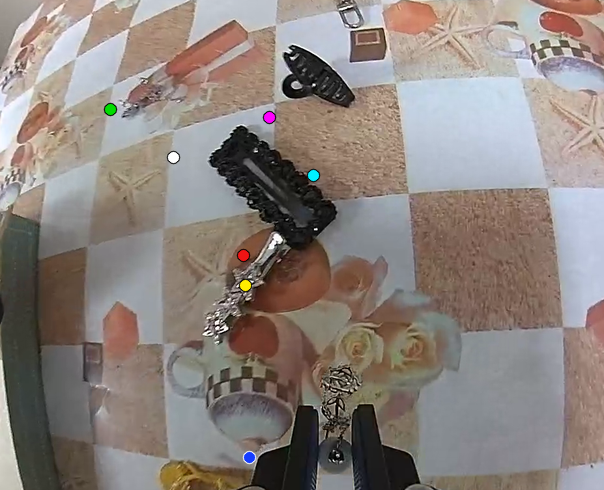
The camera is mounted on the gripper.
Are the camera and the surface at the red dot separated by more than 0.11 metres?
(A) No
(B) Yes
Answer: B
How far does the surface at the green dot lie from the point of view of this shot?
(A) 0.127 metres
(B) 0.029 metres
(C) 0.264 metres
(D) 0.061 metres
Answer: C
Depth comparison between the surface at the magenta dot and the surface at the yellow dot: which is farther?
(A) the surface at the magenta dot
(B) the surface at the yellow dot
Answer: A
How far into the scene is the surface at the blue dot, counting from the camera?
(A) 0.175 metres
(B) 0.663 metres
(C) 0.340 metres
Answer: A
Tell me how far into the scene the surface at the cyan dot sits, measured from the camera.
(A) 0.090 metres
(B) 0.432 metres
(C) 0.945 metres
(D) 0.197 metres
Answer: D
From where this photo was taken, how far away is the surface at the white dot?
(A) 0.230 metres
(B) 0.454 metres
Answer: A
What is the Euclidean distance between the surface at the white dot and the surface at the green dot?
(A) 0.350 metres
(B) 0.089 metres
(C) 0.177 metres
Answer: B
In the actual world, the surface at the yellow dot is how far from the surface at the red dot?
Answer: 0.020 metres.
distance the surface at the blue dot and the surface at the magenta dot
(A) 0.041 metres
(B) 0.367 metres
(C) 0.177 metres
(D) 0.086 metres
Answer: C
